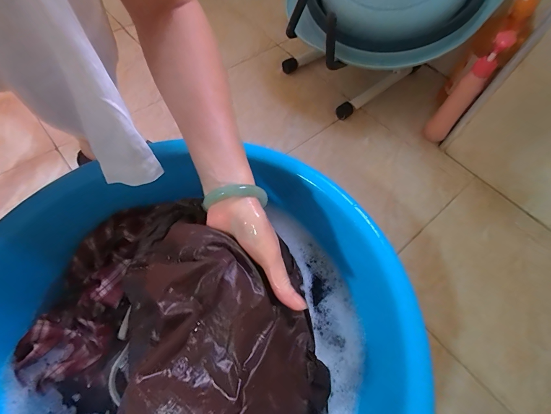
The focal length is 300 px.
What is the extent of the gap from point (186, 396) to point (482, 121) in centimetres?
68.8

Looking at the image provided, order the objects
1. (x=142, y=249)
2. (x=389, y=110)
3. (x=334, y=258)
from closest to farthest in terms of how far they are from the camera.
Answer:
(x=142, y=249) → (x=334, y=258) → (x=389, y=110)

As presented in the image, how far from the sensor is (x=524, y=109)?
533mm

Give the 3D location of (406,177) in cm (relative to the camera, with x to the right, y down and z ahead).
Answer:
(27.6, -6.1, 62.6)

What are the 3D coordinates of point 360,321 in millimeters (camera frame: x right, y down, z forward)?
(111, 149, 388)

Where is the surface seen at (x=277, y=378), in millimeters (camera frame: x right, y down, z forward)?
(2, 152, 264)

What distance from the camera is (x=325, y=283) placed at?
0.417 metres

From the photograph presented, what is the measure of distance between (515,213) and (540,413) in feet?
1.131

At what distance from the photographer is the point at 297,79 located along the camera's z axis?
2.450ft

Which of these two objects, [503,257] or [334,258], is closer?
[334,258]

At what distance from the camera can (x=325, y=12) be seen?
1.865ft

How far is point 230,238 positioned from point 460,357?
0.418 metres

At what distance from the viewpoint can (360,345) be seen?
1.246 ft

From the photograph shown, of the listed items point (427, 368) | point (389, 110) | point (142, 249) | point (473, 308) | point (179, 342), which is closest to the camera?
point (179, 342)

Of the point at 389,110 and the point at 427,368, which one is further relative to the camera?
the point at 389,110

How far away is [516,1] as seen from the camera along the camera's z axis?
569mm

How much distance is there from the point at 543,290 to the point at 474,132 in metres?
0.320

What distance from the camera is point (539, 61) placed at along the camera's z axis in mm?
494

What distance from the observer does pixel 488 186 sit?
625 mm

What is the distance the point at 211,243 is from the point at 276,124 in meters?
0.448

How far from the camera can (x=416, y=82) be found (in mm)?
791

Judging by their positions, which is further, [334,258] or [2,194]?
[2,194]

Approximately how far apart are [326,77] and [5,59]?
0.669 meters
